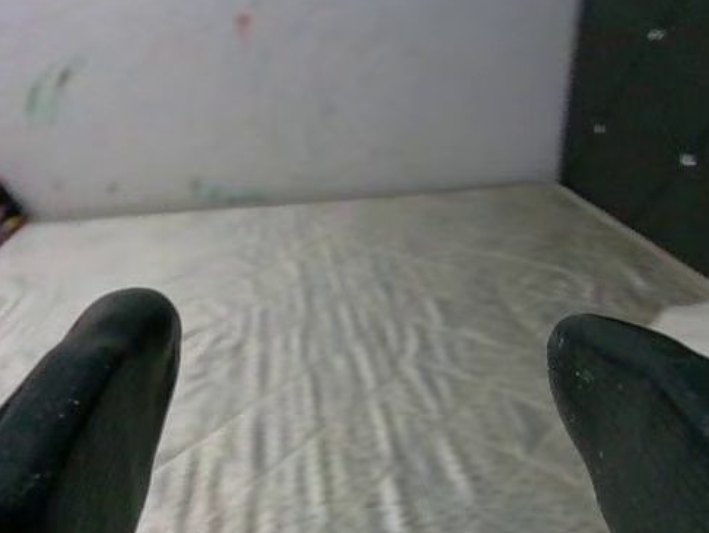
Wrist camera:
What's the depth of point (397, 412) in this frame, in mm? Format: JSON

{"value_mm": 699}

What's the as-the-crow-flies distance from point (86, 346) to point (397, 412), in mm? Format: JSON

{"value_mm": 649}

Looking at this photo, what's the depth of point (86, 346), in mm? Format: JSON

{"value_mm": 77}

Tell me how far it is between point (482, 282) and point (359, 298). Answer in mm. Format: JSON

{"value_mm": 208}

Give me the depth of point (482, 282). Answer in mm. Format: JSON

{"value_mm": 994}

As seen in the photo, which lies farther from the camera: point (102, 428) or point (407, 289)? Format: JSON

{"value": "point (407, 289)"}

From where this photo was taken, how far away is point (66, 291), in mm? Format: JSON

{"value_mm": 1014}

